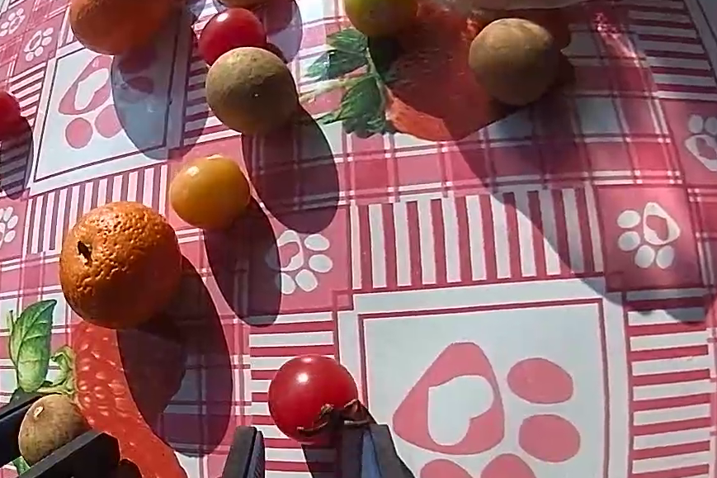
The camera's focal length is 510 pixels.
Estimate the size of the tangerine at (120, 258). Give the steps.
Real size: about 3.5 cm
Edges: (120, 201), (120, 328)
Size in the image = 328 - 201 = 127 px
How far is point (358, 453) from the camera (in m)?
0.13
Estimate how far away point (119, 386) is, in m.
0.15
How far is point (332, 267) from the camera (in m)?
0.14
